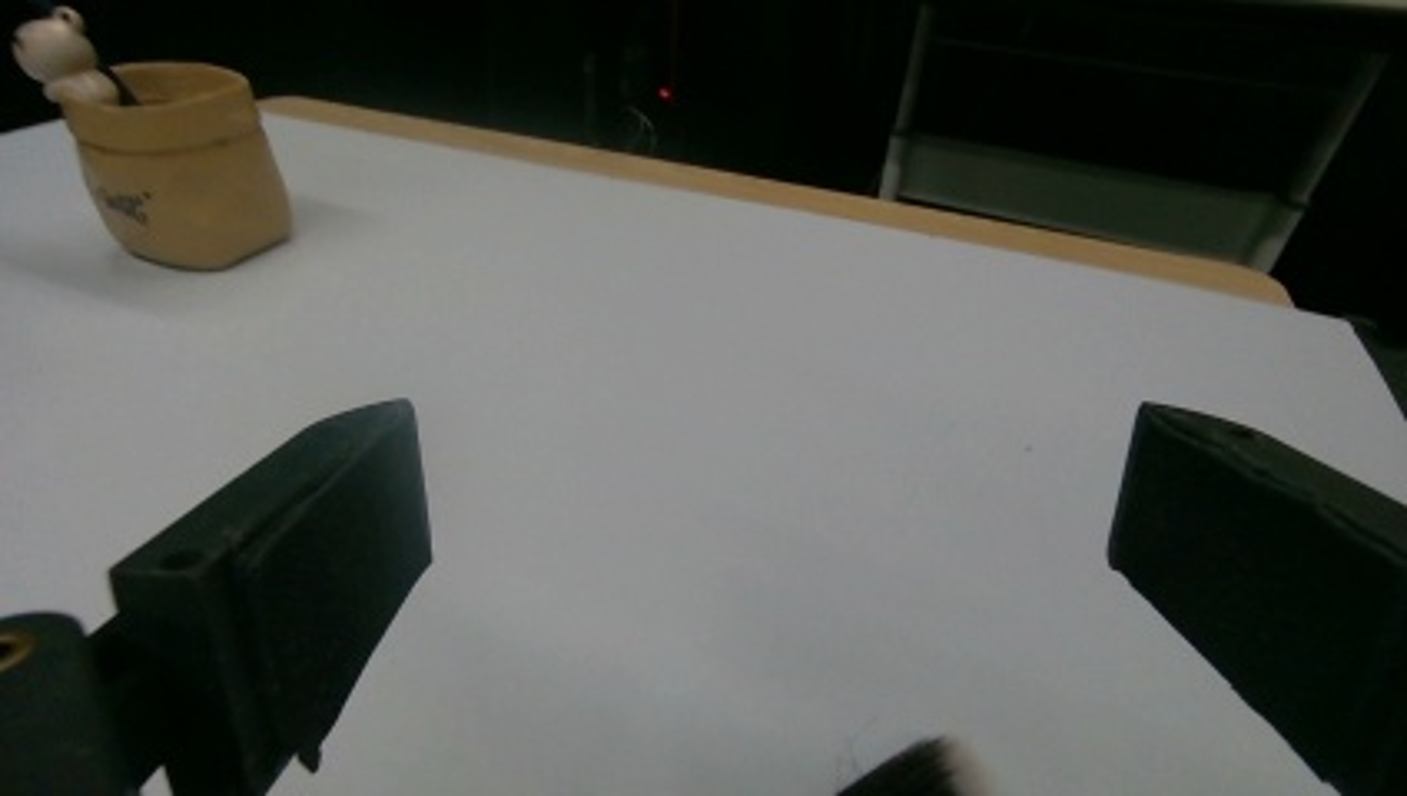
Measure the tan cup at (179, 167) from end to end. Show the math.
Physical size ≈ 10.2 cm
Edge pixels: (143, 64), (214, 268)
Apparent size = √((214 − 143)² + (268 − 64)²) = 216 px
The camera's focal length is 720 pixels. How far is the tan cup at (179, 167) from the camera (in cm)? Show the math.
Distance = focal length × physical size ÷ apparent size = 720 × 10.2 ÷ 216 = 34.0 cm
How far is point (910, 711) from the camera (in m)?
0.18
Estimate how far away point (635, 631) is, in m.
0.19
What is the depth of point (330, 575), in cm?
6.9
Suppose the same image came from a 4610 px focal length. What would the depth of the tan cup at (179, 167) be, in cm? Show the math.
Distance = focal length × physical size ÷ apparent size = 4610 × 10.2 ÷ 216 = 217.7 cm
